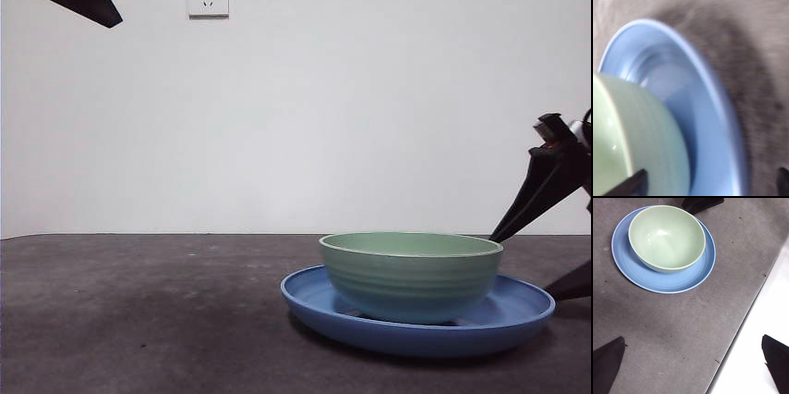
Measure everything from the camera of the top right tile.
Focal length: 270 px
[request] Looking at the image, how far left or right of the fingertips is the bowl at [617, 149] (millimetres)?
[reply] 84 mm left.
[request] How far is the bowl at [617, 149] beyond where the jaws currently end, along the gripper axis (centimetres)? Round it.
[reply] 11 cm.
